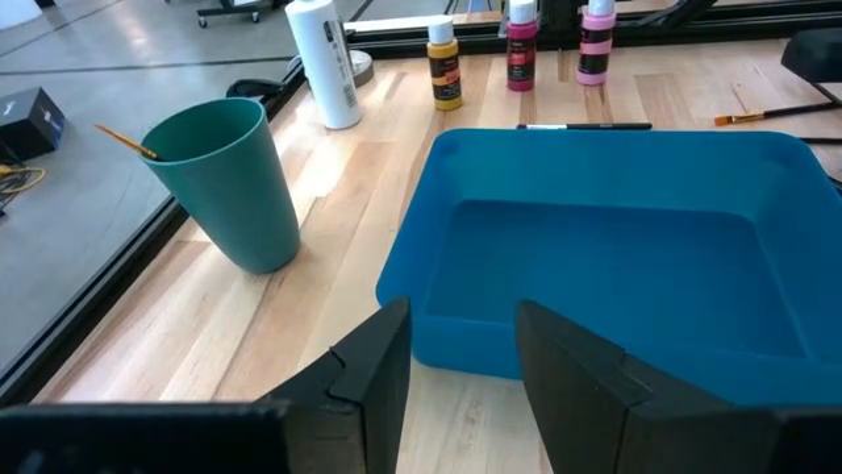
**For a robot that picked up the green cup, which way would it carry it to reach the tray seen at <662, 232>, left or right in the frame?**
Right

**To get to the tall white bottle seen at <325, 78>, which way along the depth axis does the green cup move, closer to the camera or farther from it?**
Farther

**Given that the tray seen at <662, 232> won't move, must the tall white bottle go left or right to reach it?**
Right

**The tall white bottle won't move. To reach it, does the tray seen at <662, 232> go up or down in the image?**
Up

**Based on the photo, is the green cup narrow enough to grip with fingers that open to 20 centimeters?**
Yes

